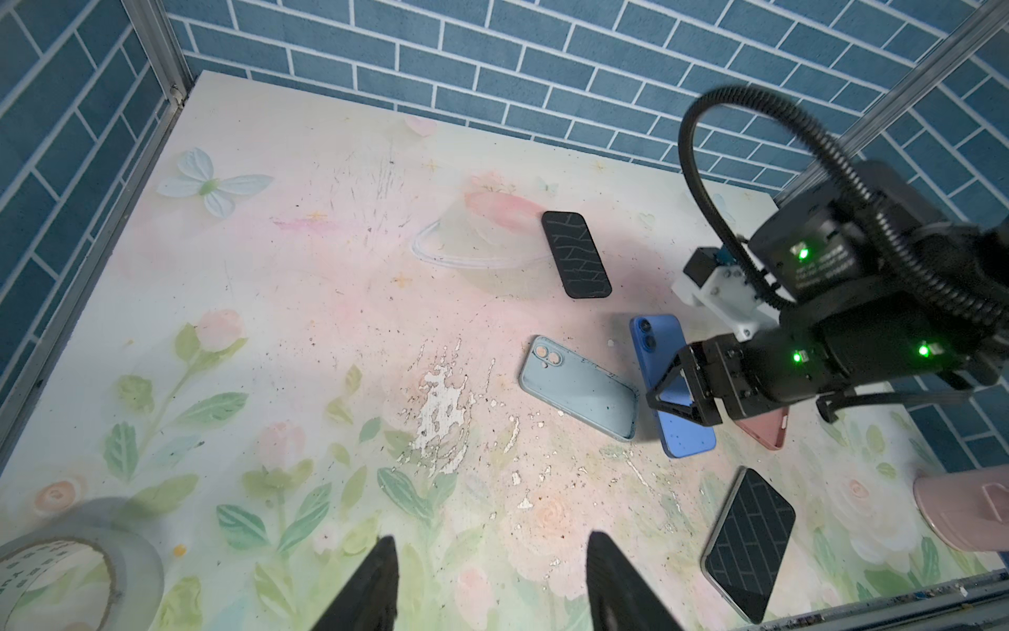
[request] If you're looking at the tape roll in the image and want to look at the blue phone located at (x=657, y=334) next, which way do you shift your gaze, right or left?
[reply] right
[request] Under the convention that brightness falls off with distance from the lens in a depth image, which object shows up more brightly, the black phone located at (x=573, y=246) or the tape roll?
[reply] the tape roll
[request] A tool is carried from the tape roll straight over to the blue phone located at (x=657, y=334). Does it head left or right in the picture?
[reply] right
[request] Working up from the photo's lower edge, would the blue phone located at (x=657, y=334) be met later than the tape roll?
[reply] yes
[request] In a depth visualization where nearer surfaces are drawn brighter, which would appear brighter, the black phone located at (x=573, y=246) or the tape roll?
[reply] the tape roll
